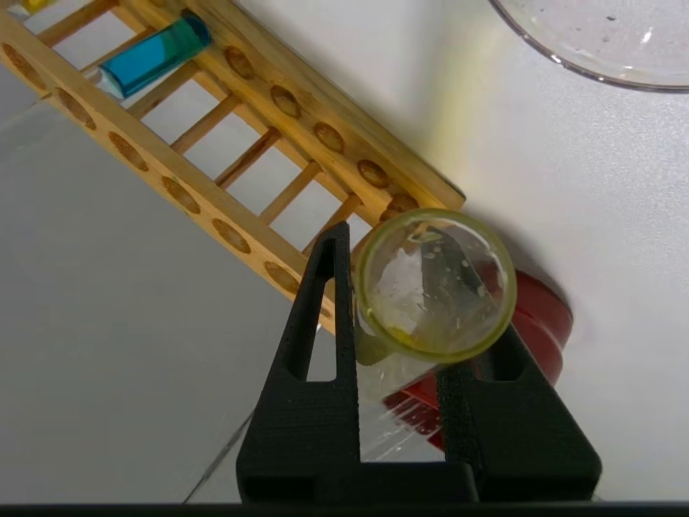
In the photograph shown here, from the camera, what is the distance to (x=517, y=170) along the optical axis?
0.20m

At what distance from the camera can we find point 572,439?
71 millimetres

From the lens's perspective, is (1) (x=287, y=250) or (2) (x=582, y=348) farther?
(2) (x=582, y=348)

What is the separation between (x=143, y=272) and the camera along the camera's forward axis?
39.2 cm

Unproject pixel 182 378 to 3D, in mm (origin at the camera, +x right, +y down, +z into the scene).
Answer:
(-132, 98, 380)

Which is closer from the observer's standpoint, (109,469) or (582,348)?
(582,348)

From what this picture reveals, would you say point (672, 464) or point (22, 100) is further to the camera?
point (22, 100)

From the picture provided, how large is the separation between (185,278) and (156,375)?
0.08 metres

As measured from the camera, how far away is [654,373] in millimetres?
251

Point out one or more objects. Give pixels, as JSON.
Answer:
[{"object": "low clear glass dish", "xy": [647, 68]}, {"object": "tube", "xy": [435, 283]}]

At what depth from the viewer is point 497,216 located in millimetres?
229

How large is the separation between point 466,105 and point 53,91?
180mm

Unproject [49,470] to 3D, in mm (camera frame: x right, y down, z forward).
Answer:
(-217, 156, 340)

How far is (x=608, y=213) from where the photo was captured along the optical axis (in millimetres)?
188

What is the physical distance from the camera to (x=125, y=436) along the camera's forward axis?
35.8cm

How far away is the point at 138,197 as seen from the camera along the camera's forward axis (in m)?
0.41

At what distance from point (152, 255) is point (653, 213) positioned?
361 millimetres

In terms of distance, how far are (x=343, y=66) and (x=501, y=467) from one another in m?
0.19
